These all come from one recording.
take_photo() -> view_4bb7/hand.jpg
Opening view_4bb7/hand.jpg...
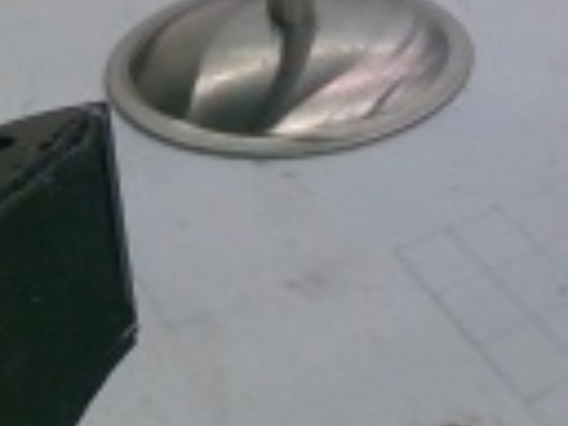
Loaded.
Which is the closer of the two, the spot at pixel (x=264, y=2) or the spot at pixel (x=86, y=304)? spot at pixel (x=86, y=304)
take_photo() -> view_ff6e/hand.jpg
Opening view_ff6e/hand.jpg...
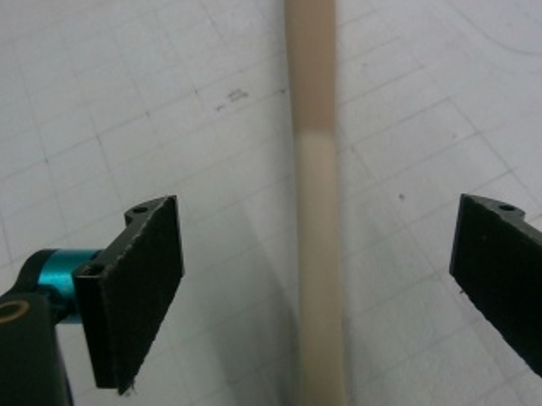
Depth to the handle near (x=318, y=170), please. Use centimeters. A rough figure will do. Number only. 15
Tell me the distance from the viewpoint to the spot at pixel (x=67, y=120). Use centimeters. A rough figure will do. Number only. 17
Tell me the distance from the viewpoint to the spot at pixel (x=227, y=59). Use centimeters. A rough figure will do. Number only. 17
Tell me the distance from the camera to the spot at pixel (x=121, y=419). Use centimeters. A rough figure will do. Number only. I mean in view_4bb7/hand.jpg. 27
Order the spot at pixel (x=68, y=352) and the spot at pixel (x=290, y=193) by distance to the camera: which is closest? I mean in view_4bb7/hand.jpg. spot at pixel (x=68, y=352)
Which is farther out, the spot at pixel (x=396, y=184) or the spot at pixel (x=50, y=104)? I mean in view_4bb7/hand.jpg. spot at pixel (x=50, y=104)
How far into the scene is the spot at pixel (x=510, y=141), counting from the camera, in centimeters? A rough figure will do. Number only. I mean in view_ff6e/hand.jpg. 15
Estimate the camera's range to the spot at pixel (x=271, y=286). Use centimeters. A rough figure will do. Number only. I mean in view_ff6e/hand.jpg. 14
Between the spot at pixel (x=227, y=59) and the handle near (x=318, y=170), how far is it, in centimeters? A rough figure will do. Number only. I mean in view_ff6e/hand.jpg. 7
